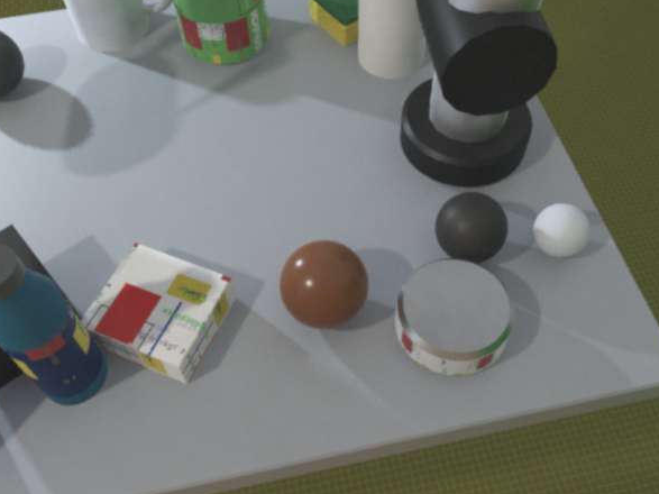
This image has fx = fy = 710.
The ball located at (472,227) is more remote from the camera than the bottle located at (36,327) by 103 mm.
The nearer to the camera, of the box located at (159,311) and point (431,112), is the box located at (159,311).
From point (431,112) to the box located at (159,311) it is 282 mm.
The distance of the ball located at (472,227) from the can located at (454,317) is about 71 mm.
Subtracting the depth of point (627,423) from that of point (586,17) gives 618 mm.
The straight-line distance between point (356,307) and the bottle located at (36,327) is 212 mm.
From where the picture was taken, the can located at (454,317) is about 506 mm away.
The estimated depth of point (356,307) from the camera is 507 mm.
